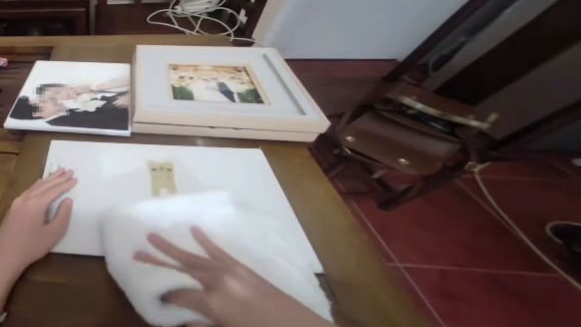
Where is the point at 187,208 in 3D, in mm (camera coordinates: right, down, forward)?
(-97, 74, 405)

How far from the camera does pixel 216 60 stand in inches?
26.27

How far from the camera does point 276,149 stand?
23.14 inches

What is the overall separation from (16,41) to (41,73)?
1.025 ft

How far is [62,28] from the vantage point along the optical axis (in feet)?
4.167

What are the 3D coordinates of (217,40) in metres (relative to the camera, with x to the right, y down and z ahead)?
(-0.124, -0.400, 0.848)

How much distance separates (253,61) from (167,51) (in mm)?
164

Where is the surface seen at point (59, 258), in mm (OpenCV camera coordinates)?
(-212, 150, 320)

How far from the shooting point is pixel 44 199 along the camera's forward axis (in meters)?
0.316

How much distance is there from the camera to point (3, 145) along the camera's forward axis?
384mm

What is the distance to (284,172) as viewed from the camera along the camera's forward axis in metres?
0.551

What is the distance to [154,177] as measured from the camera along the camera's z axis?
440mm

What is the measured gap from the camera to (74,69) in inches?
21.35

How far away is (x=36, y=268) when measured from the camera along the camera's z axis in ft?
1.007
